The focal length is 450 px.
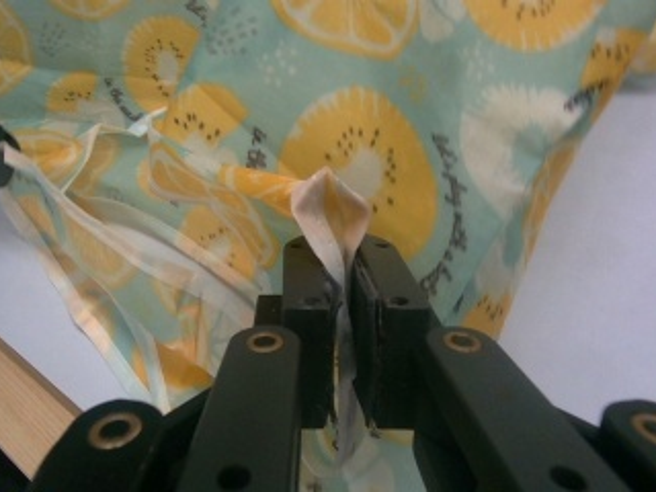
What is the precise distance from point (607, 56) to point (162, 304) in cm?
17.9

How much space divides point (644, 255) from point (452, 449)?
196mm

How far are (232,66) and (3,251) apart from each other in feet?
0.582

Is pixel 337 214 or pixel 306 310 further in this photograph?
pixel 337 214

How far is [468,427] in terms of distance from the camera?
0.180 ft

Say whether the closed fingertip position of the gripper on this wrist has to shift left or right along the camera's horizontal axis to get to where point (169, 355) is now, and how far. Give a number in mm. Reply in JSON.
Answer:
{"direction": "left", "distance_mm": 63}

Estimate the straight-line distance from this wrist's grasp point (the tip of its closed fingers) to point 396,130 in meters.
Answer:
0.049

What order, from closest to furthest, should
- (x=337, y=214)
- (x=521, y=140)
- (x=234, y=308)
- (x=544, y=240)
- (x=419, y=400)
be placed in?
1. (x=419, y=400)
2. (x=337, y=214)
3. (x=521, y=140)
4. (x=234, y=308)
5. (x=544, y=240)

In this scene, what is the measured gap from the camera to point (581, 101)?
5.59 inches

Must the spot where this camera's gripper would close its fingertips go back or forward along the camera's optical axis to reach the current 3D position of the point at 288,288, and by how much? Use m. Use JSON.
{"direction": "back", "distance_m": 0.029}

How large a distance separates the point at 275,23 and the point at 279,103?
0.083 ft

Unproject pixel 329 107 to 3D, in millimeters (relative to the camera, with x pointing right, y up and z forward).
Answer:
(0, 43, 139)

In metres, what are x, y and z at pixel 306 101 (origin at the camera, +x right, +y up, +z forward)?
(-0.007, 0.046, 0.140)

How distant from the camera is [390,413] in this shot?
77 millimetres

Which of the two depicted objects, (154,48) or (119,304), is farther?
(154,48)

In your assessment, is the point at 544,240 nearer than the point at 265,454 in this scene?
No

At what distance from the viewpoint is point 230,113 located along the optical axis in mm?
142

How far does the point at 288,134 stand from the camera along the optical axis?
136 millimetres

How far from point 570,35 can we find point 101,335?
0.693 feet

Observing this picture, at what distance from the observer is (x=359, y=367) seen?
0.085 m

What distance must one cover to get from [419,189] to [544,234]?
116 mm

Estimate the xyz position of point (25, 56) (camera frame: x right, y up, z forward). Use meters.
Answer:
(-0.155, 0.097, 0.217)

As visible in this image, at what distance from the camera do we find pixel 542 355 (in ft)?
0.614

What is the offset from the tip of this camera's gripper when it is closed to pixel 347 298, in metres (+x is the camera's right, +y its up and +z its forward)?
(0.003, -0.004, -0.021)

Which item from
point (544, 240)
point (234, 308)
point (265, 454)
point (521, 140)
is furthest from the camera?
point (544, 240)

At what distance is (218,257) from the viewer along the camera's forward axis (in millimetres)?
162

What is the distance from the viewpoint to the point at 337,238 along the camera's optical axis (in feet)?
0.345
